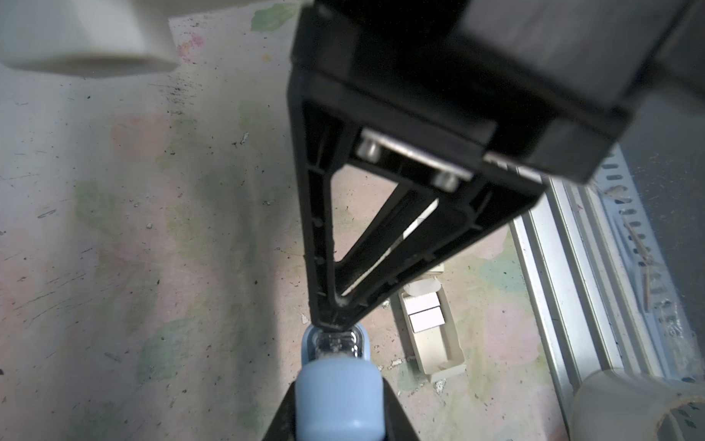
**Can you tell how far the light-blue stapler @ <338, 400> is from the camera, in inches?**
The depth is 2.7 inches.

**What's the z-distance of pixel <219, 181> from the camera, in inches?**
Roughly 8.2 inches from the viewpoint.

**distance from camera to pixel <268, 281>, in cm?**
Depth: 19.0 centimeters.

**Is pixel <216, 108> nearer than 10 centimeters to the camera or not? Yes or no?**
No

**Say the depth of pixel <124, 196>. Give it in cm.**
19.3 centimeters, roughly.

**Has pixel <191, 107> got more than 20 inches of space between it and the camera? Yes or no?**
No

